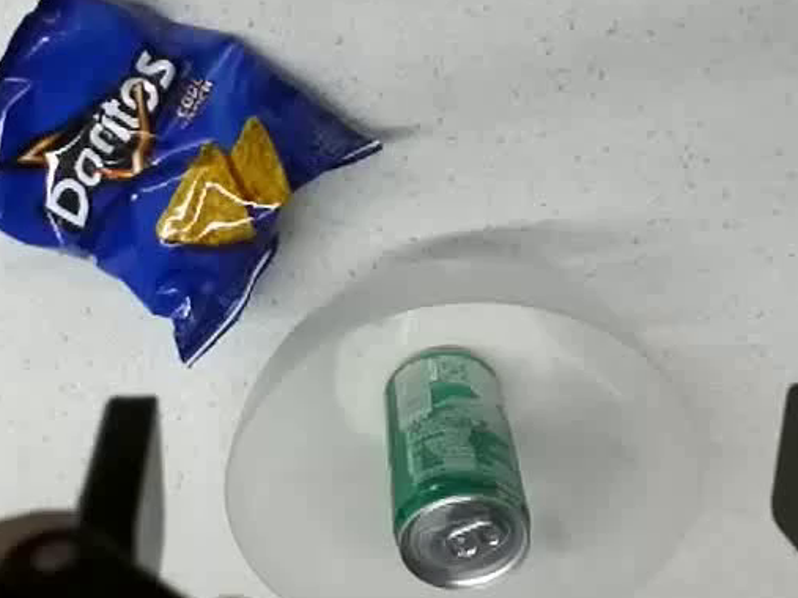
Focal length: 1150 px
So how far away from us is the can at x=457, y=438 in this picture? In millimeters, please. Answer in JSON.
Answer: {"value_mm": 488}
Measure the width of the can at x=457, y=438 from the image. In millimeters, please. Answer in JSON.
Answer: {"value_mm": 54}
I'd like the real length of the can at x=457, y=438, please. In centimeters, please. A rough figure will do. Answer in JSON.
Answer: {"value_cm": 11}
